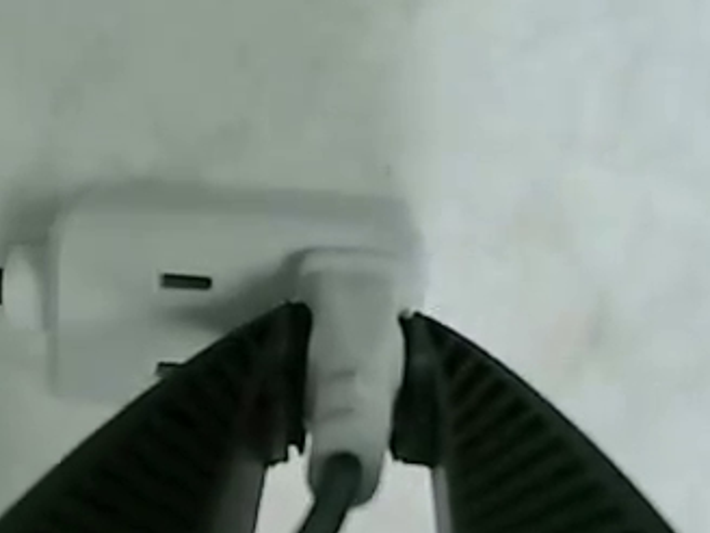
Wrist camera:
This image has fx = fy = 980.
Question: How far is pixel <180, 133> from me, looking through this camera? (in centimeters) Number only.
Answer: 13.5

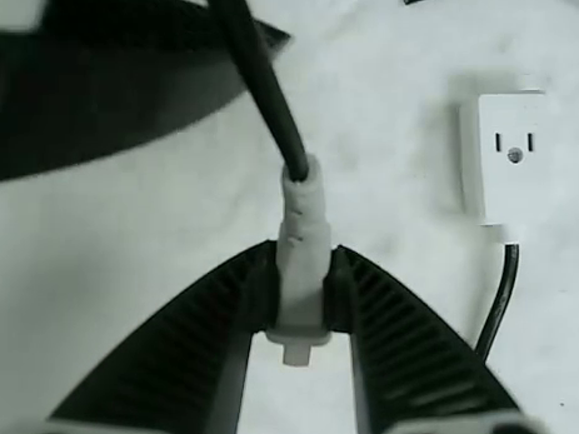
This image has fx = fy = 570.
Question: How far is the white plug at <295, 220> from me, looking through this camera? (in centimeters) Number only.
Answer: 12.1

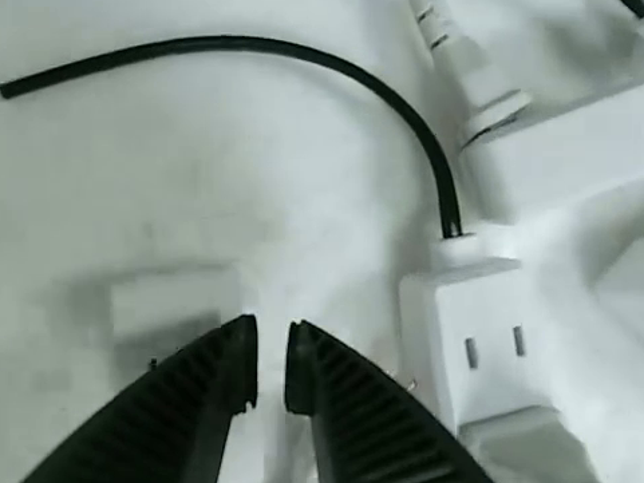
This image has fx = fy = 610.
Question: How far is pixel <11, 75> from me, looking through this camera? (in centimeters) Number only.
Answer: 13.5

